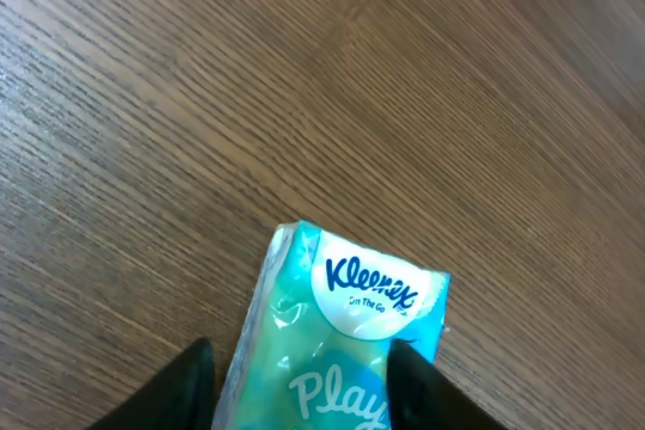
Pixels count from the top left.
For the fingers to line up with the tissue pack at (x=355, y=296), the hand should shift 0.014m to the right.
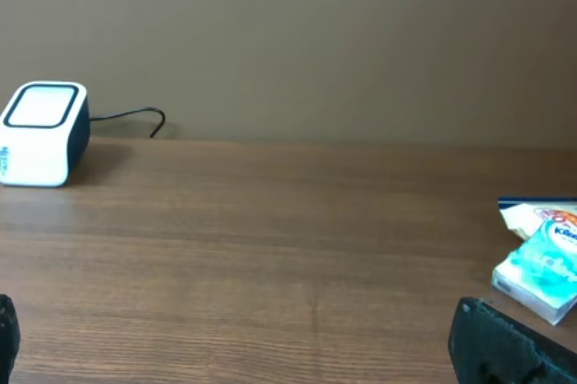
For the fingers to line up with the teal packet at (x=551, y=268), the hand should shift 0.247m to the right.
